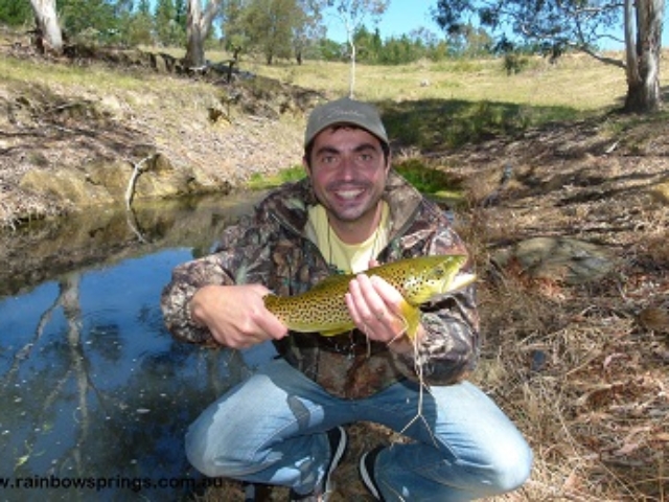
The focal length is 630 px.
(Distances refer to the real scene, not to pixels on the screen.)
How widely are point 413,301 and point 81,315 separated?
15.3 ft

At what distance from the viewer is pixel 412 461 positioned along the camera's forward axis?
328cm

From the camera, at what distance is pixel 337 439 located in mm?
3625

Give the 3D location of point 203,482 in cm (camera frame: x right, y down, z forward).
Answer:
(-77, 136, 370)

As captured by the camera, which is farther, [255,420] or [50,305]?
[50,305]

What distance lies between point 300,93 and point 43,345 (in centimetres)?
2258

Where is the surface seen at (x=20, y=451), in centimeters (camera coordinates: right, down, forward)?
(-195, 124, 392)

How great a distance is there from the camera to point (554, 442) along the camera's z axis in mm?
3678

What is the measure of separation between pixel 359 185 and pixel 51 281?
5.33m

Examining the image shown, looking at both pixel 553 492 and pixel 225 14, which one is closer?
pixel 553 492

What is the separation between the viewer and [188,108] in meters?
18.5

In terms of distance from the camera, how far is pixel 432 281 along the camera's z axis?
101 inches

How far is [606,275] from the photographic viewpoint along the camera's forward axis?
6055 mm

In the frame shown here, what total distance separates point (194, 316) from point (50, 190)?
364 inches

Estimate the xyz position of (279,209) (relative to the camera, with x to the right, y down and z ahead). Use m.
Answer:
(-0.30, -0.23, 3.46)

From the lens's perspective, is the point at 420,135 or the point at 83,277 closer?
the point at 83,277

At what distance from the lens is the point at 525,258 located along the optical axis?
682 cm

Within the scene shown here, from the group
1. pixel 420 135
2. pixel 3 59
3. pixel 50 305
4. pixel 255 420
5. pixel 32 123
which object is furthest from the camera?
pixel 420 135

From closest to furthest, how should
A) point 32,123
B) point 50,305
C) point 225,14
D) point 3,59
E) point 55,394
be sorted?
point 55,394 < point 50,305 < point 32,123 < point 3,59 < point 225,14

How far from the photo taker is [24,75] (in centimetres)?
1522

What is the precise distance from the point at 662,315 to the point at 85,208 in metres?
9.81

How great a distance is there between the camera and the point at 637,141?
1298cm

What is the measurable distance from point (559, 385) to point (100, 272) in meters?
5.65
